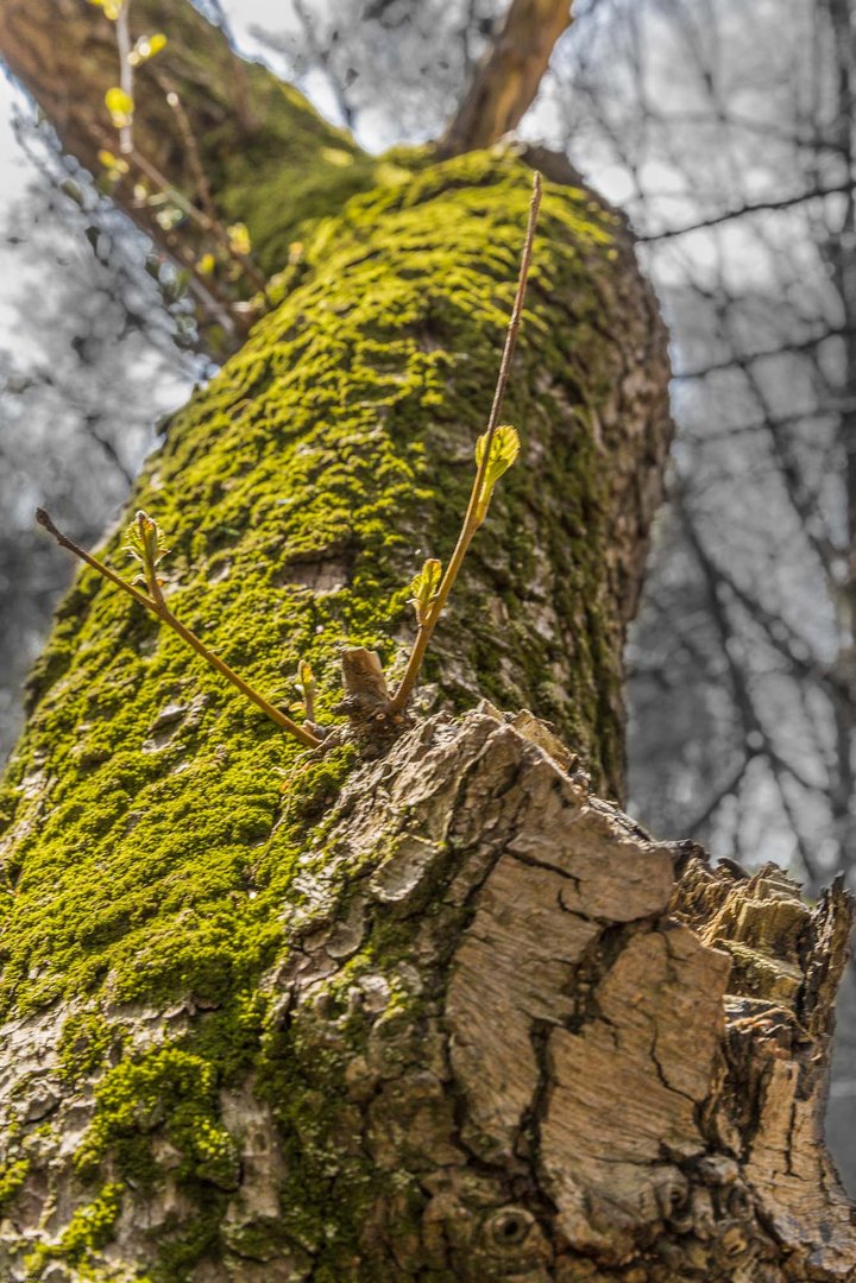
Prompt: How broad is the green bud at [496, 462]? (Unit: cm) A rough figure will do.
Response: 1cm

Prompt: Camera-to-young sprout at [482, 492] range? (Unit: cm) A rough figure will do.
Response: 36cm

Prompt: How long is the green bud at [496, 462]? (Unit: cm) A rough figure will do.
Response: 3cm

